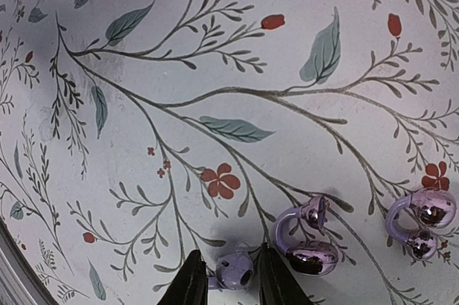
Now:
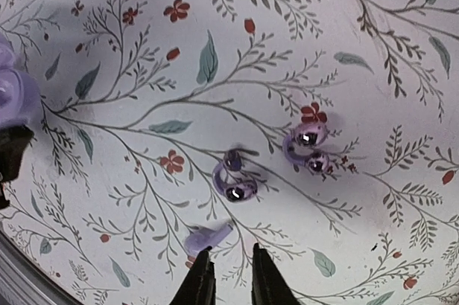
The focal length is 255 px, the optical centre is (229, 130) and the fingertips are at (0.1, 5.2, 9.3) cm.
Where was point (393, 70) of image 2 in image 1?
out of view
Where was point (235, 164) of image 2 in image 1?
[321, 218]
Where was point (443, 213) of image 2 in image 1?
out of view
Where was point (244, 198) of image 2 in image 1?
[318, 273]
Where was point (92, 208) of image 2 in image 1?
[83, 196]
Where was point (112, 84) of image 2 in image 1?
[163, 36]
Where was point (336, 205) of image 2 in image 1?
[409, 295]
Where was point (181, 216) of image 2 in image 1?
[206, 256]
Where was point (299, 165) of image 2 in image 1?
[396, 239]
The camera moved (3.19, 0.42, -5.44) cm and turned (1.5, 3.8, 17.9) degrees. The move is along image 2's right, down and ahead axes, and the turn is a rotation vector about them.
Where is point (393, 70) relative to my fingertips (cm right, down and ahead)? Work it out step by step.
Same point in image 1: out of view, so can't triangulate
Depth by eye ~ 12.3 cm
Right of the camera ~ 9.5 cm
Down from the camera ~ -3.5 cm
Offset = (right, down, depth) - fingertips = (9.5, -3.5, 12.3) - (0.1, 5.2, 9.3) = (9.4, -8.7, 3.0) cm
Between the fingers? no
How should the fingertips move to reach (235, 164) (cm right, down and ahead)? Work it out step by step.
Same point in image 1: (321, 218)
Lens distortion: too large to triangulate
Depth by eye ~ 13.8 cm
Right of the camera = (x - centre x) * depth / focal length = (235 - 229) * 13.8 / 255 = 0.3 cm
Down from the camera = (y - centre y) * depth / focal length = (164 - 130) * 13.8 / 255 = 1.8 cm
Offset = (right, down, depth) - fingertips = (0.3, 1.8, 13.8) - (0.1, 5.2, 9.3) = (0.2, -3.4, 4.5) cm
Between the fingers? no
